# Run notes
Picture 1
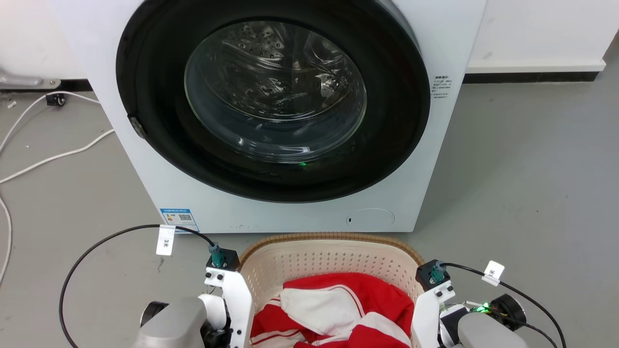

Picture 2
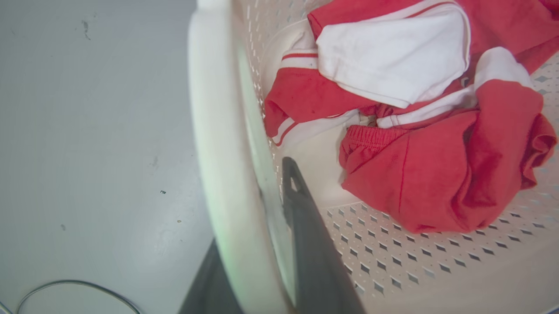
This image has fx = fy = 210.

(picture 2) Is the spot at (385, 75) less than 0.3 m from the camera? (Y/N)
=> Y.
